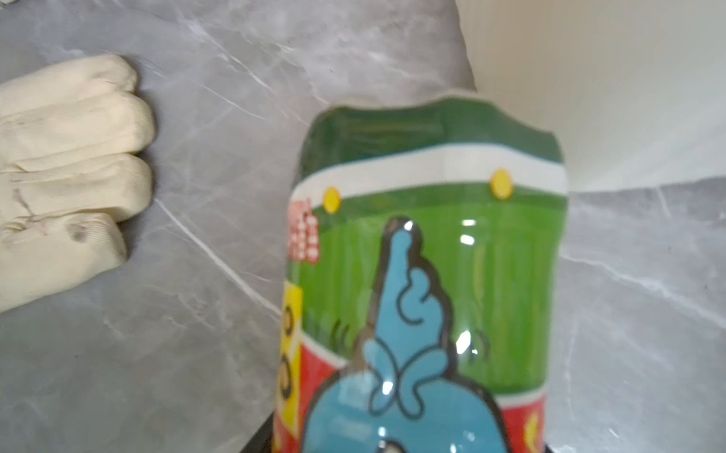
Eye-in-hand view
Looking through the camera, the glove at [35, 180] is about 21 cm away.
The 3D distance between the glove at [35, 180] and point [22, 440] comes to 14 cm.
The range from the camera to point [652, 240] is 14 cm.
In this image, the depth of point [22, 440] is roughly 19 cm.
The actual distance between point [223, 429] and point [430, 73] is close to 22 cm.
The range from the camera to point [714, 318] is 13 cm.
Point [430, 73] lies at roughly 19 cm from the camera.
Looking through the camera, point [614, 264] is about 15 cm away.
